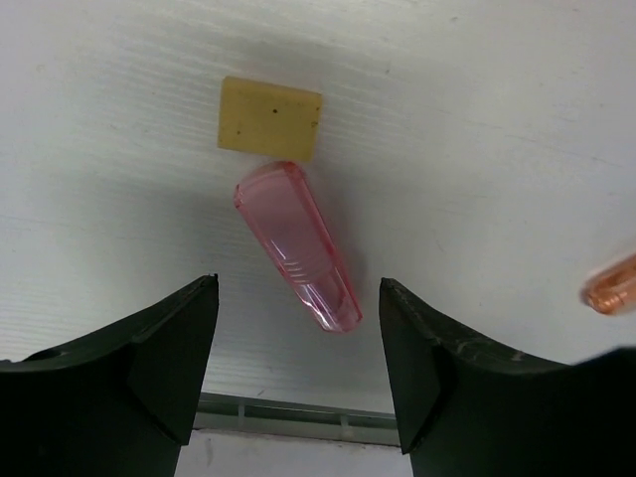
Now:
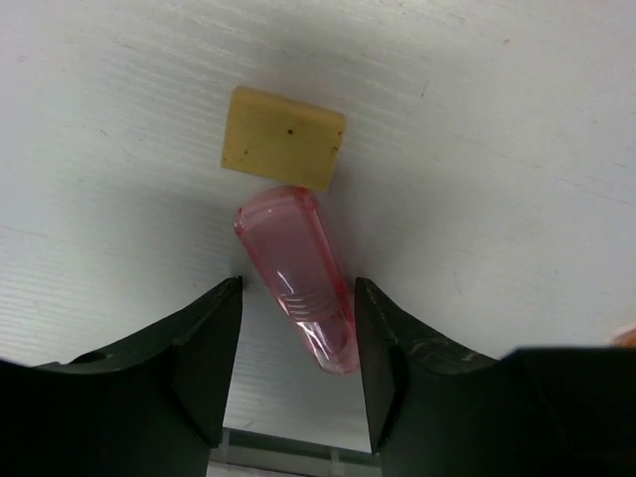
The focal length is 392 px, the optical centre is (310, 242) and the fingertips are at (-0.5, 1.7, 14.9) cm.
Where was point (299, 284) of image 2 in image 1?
[294, 249]
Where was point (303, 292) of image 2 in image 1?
[299, 256]
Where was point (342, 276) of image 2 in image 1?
[332, 242]
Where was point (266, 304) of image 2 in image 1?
[265, 274]
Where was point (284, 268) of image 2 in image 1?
[279, 236]
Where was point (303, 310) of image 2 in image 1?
[300, 273]
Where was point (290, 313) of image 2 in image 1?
[289, 277]
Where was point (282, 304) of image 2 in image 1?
[281, 269]
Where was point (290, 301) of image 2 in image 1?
[288, 265]
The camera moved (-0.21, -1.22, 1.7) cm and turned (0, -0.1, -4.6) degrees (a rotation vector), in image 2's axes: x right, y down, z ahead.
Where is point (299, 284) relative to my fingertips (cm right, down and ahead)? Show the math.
Match in image 1: (294, 249)
Lens distortion: small
With the camera's turn undone = (294, 249) rotated by (0, 0.1, 4.6) degrees = (294, 248)
Parallax in y = 248 - 284 = -36 px
Pixels from centre = 248 - 242 = 6 px
Depth = (focal length * move down - pixels from centre * move ahead) / parallax = (392 * (-1.22) - 6 * 1.7) / (-36) = (-478.24 - 10.2) / (-36) = -488.44 / (-36) = 13.6 cm
Right of the camera = (x - centre x) * depth / focal length = (299 - 310) * 13.6 / 392 = -0.4 cm
Down from the camera = (y - centre y) * depth / focal length = (284 - 242) * 13.6 / 392 = 1.5 cm
From the fingertips = (right, down, depth) - fingertips = (-0.4, 1.5, 13.6) - (-0.5, 1.7, 14.9) = (0.1, -0.2, -1.3) cm
Would the fingertips close on that exact spot? maybe
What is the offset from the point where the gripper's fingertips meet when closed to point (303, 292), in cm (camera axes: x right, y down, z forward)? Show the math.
Match in image 1: (299, 256)
Lens distortion: small
With the camera's turn undone = (299, 256) rotated by (0, 0.1, 4.6) degrees = (299, 255)
Parallax in y = 255 - 292 = -37 px
Pixels from centre = 255 - 242 = 13 px
Depth = (focal length * move down - pixels from centre * move ahead) / parallax = (392 * (-1.22) - 13 * 1.7) / (-37) = (-478.24 - 22.1) / (-37) = -500.34 / (-37) = 13.5 cm
Right of the camera = (x - centre x) * depth / focal length = (303 - 310) * 13.5 / 392 = -0.2 cm
Down from the camera = (y - centre y) * depth / focal length = (292 - 242) * 13.5 / 392 = 1.7 cm
From the fingertips = (right, down, depth) - fingertips = (-0.2, 1.7, 13.5) - (-0.5, 1.7, 14.9) = (0.3, 0.0, -1.4) cm
Would the fingertips close on that exact spot? maybe
